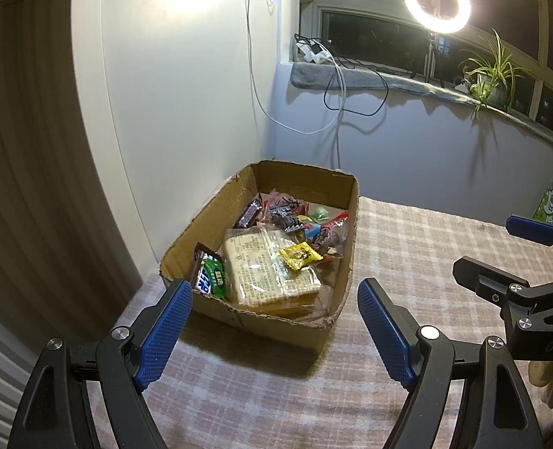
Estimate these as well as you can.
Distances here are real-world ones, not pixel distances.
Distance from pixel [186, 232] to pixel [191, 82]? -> 21.2 cm
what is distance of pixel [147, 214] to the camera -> 28.3 cm
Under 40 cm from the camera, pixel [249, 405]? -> yes
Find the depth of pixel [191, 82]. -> 30.2 cm
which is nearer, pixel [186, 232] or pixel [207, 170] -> pixel [186, 232]
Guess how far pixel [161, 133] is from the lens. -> 27.4 cm
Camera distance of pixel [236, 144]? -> 51.8 cm
